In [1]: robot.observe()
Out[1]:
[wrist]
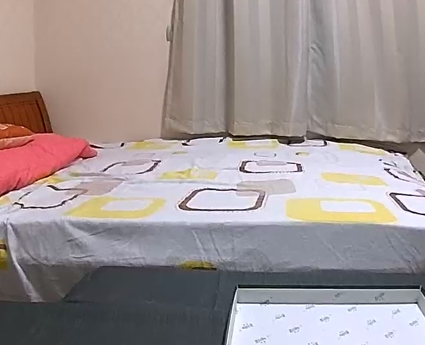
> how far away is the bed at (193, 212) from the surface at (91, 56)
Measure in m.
1.74
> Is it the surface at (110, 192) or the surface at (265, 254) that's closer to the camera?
surface at (265, 254)
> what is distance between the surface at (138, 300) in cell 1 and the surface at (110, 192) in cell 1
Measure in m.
0.57
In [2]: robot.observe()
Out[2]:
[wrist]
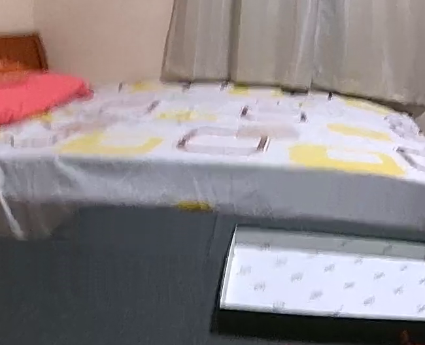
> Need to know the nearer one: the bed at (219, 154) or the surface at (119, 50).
bed at (219, 154)
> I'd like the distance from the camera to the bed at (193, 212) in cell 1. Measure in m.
0.98
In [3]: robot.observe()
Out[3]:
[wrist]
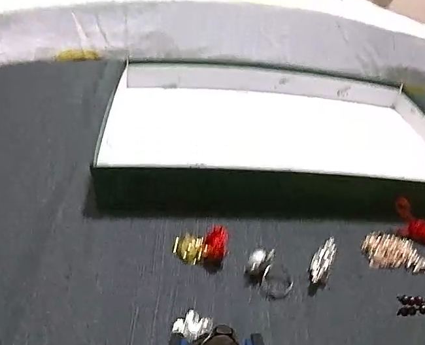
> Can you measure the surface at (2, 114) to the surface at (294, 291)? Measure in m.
0.34
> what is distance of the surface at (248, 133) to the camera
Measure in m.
0.37
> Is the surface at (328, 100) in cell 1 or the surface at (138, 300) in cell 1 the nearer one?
surface at (138, 300) in cell 1
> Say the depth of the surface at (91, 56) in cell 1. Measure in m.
2.34
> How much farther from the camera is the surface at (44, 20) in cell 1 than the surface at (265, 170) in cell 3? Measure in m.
2.08
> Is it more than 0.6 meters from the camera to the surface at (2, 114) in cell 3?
No.
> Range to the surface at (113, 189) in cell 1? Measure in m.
1.25
